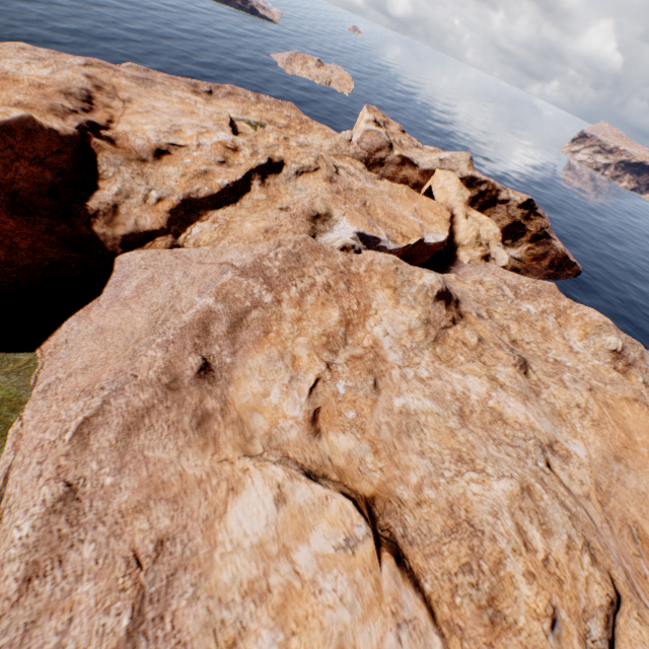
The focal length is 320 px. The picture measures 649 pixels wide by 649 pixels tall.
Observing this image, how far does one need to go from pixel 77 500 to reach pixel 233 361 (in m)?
8.28

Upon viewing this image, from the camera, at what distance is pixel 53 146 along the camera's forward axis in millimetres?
22375

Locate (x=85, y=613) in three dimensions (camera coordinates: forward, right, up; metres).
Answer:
(9.53, -7.01, -8.47)

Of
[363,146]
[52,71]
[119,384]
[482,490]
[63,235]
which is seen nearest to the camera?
[119,384]

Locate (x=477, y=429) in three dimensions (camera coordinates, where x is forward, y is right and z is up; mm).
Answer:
(19281, 9068, -6236)

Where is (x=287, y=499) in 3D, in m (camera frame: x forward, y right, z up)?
(13.39, -1.53, -7.22)

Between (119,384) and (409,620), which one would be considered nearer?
(409,620)

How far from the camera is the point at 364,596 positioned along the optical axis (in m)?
12.0

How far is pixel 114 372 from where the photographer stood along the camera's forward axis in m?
15.5

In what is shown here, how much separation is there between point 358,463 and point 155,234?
22.4 meters

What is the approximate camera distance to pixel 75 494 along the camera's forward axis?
11.3m

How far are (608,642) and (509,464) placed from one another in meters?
7.15

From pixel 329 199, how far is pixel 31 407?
26.7 meters

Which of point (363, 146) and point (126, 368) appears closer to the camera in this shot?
point (126, 368)

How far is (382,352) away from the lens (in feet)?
73.1

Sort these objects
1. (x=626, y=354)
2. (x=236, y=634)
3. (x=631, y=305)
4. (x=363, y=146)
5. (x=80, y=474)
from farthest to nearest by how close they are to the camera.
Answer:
(x=631, y=305), (x=363, y=146), (x=626, y=354), (x=80, y=474), (x=236, y=634)

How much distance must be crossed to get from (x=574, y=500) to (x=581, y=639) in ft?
19.7

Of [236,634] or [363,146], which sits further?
[363,146]

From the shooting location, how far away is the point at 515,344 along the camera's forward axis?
29281 mm

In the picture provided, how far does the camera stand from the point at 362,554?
12.8 metres

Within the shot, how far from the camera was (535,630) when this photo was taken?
12.4 m

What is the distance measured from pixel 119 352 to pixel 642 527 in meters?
31.0

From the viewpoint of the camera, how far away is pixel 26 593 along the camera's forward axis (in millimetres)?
9484
